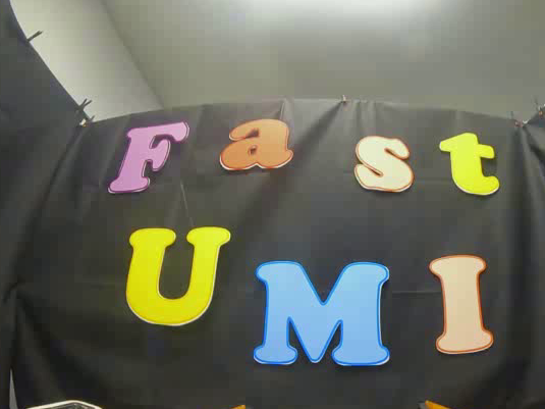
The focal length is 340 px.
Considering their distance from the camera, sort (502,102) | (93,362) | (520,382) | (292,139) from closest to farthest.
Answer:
(520,382)
(93,362)
(292,139)
(502,102)

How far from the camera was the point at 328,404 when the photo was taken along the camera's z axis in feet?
2.050

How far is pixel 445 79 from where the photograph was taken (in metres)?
2.063

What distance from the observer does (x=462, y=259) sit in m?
0.762

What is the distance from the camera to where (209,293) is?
32.11 inches

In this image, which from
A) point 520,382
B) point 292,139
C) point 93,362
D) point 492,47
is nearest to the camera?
point 520,382

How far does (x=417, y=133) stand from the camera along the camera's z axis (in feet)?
3.400

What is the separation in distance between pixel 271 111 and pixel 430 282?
2.817ft

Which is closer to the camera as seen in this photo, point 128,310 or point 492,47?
point 128,310

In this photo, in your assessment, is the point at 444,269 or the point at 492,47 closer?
the point at 444,269

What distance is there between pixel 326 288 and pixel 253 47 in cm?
205.0

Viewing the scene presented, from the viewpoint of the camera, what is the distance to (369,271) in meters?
0.780

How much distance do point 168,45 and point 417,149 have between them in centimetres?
201.9

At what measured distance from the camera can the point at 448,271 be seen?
751 millimetres

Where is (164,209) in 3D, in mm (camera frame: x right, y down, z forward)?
(-338, 5, 987)

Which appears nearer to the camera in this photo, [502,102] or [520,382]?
[520,382]

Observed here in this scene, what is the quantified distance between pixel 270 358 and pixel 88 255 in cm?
70.0

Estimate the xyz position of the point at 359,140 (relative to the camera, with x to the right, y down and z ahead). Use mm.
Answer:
(273, -248, 1033)

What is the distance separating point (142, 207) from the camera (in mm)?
1007

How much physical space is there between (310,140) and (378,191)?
0.303 m

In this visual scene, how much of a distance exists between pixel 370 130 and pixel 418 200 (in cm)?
34.2

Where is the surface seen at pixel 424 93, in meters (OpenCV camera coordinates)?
(1.116, -1.058, 2.250)

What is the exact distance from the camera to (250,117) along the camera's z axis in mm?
1173
